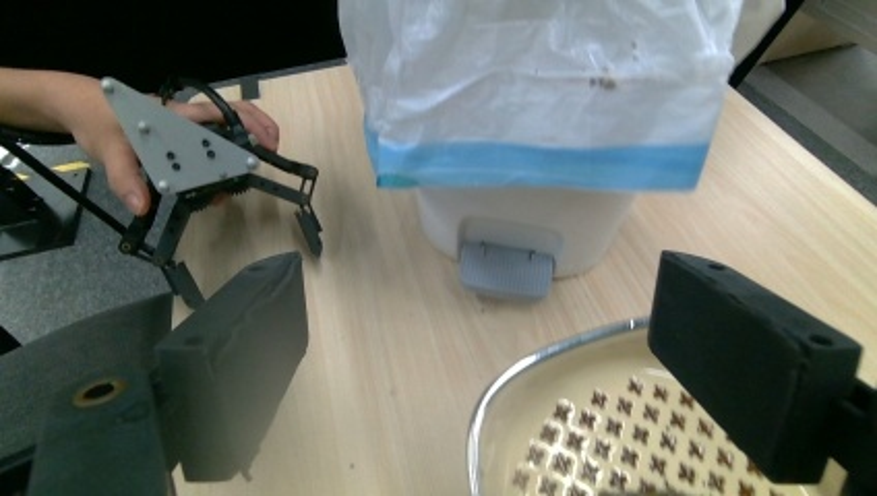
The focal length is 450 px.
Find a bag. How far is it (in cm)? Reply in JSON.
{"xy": [547, 94], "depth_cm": 18.7}
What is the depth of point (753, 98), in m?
1.536
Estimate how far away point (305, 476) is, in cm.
27.7
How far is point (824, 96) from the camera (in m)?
1.542
